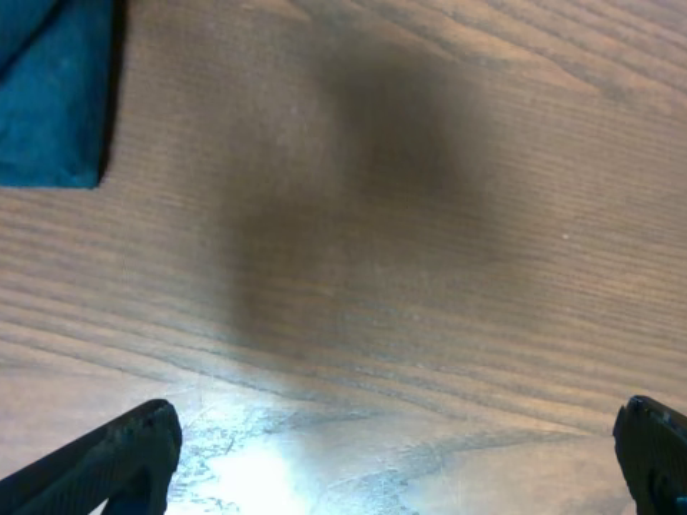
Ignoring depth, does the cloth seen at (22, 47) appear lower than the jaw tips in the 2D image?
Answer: no
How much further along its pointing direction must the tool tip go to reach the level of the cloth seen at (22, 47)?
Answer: around 11.0 cm
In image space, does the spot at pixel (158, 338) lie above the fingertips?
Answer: yes
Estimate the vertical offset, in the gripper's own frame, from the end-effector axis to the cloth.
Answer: 6.7 cm up
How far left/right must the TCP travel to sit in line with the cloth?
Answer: 13.5 cm to the left
